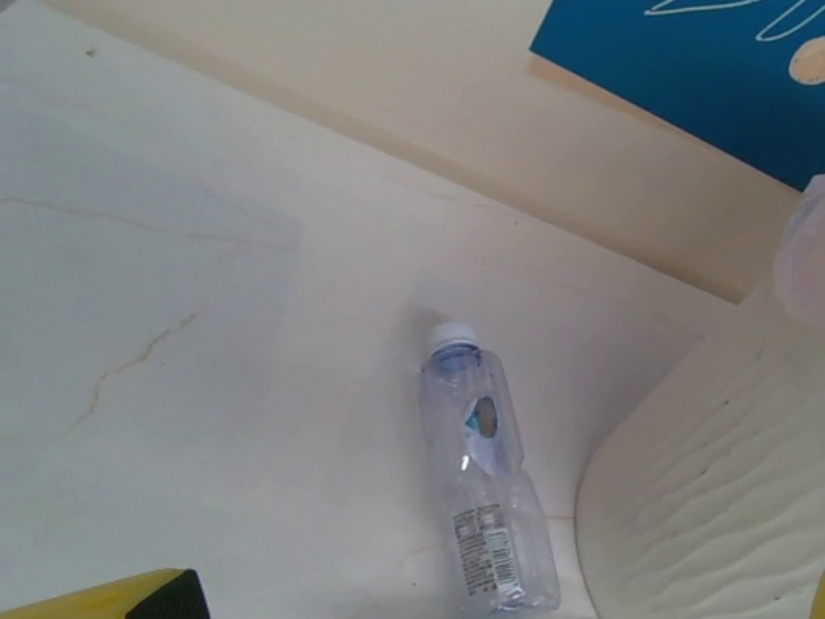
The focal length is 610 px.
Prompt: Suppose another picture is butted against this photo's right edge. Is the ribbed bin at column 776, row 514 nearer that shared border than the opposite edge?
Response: yes

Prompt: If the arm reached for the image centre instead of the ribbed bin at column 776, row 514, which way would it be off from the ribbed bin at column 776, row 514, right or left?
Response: left

